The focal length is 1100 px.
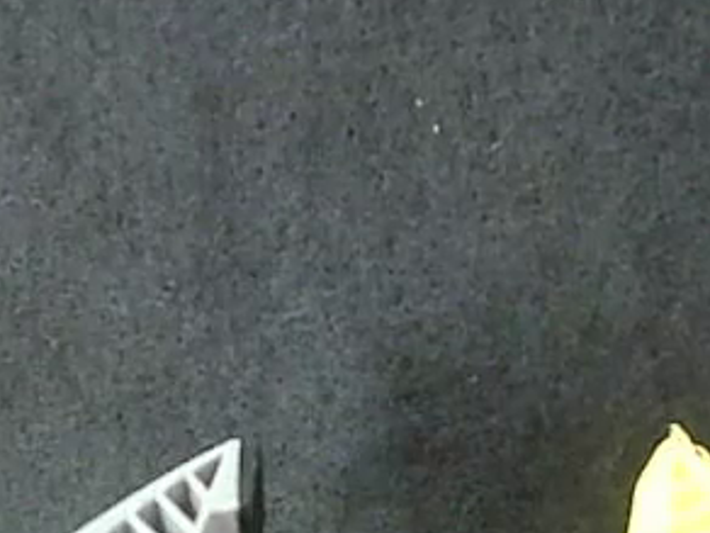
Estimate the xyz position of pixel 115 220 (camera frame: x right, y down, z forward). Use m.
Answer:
(-0.034, -0.007, 0.156)

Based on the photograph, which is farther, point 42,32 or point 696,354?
point 42,32

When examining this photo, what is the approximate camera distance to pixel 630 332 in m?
0.135

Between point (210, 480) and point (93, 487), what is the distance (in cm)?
4.0

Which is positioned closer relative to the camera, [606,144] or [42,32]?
[606,144]

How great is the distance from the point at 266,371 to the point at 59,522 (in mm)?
37

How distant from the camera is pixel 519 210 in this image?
0.462 feet

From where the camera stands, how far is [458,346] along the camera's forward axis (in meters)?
0.141

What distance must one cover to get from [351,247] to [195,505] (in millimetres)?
45

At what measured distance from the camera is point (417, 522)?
5.48 inches

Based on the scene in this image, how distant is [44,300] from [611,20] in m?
0.086

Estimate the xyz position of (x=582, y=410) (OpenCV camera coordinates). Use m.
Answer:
(0.028, 0.018, 0.136)

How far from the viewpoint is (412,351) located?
142 millimetres

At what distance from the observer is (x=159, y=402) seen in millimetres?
151

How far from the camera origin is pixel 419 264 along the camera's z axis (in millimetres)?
143

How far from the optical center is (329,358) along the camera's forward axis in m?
0.145

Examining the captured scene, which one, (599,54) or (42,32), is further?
(42,32)

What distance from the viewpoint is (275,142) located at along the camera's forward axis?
15.1 cm

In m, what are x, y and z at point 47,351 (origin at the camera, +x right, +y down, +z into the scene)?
(-0.044, 0.012, 0.156)

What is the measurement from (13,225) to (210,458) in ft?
0.199
